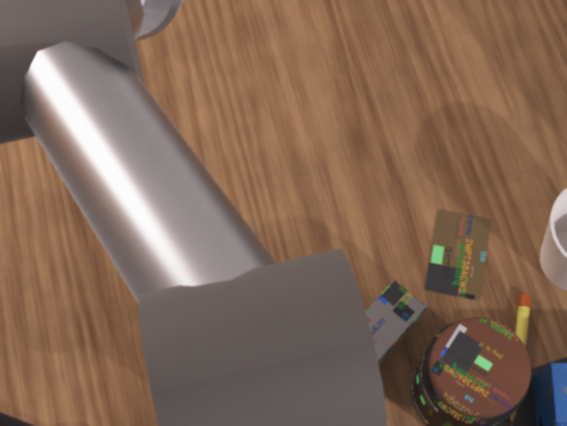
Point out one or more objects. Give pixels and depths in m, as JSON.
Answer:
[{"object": "jar", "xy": [471, 374], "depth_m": 0.751}]

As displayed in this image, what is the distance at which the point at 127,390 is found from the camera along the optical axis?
874mm

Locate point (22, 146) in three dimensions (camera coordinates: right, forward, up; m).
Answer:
(-0.271, 0.967, 0.069)

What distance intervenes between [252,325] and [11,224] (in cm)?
63.7

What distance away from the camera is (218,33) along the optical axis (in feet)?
3.32

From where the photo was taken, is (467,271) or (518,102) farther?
(518,102)

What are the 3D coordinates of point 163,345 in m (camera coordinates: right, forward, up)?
(-0.046, 0.353, -0.050)

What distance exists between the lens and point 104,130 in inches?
17.03

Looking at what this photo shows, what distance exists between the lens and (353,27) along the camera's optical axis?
1.01 metres

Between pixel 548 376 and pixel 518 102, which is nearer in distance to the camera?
pixel 548 376

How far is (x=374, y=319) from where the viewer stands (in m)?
0.85

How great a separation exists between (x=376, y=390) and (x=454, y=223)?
23.22 inches

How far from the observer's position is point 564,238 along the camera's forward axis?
3.004 feet

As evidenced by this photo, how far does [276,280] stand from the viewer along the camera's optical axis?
0.37 meters

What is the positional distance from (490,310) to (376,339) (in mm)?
128

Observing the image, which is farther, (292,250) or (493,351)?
(292,250)

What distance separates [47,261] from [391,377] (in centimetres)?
35.4

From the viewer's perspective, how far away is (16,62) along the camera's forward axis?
18.40 inches
